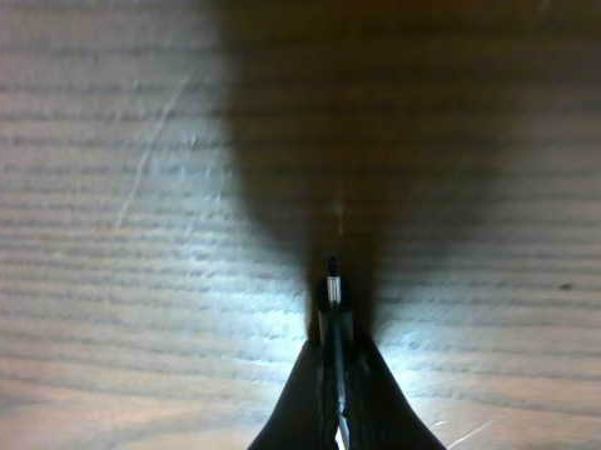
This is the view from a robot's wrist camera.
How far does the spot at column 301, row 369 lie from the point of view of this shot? approx. 83 millimetres
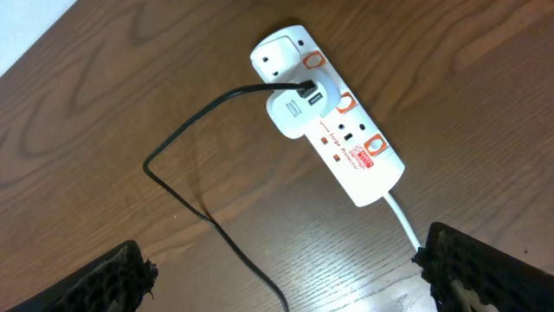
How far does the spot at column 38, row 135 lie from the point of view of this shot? approx. 399 millimetres
